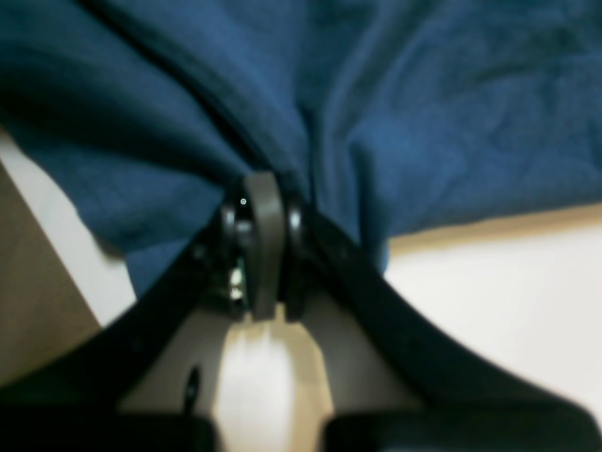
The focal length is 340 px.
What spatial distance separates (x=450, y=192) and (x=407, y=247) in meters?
0.030

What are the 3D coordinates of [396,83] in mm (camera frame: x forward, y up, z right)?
(126, 51, 34)

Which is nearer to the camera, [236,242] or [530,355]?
[236,242]

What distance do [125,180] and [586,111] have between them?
164 mm

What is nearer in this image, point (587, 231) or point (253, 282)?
point (253, 282)

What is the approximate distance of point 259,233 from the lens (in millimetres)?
90

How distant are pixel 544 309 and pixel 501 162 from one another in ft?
0.208

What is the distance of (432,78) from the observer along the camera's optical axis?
0.128 meters

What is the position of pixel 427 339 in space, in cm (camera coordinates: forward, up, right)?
(5.9, -1.9, 2.1)

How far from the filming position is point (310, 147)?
0.397 ft

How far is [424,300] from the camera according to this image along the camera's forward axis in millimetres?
144

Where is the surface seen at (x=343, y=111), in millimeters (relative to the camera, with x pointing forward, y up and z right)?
(121, 40, 14)

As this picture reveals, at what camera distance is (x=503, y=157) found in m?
0.126

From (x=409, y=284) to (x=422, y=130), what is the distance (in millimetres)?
61

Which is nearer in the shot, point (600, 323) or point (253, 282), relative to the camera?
point (253, 282)

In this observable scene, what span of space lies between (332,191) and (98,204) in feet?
0.270

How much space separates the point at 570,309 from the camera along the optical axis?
5.60 inches

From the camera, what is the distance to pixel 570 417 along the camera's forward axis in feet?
0.141

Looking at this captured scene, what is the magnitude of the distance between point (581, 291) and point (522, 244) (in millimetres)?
29

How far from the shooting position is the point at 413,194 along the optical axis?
0.120 meters

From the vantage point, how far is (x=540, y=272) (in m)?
0.142
